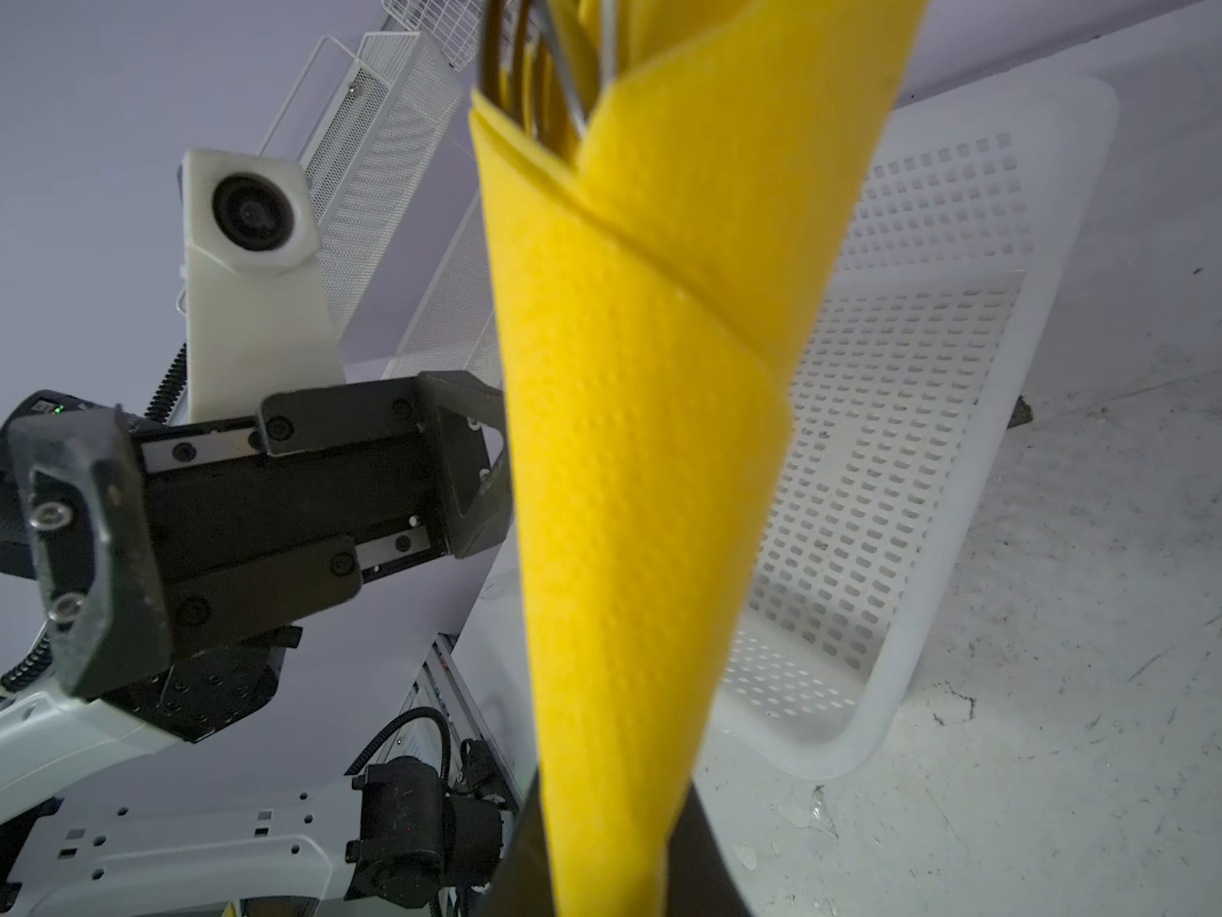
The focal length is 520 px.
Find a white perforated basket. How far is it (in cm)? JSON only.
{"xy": [989, 160], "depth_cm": 30.0}
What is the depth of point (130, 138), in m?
0.494
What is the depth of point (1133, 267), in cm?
29.5
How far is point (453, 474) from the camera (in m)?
0.187
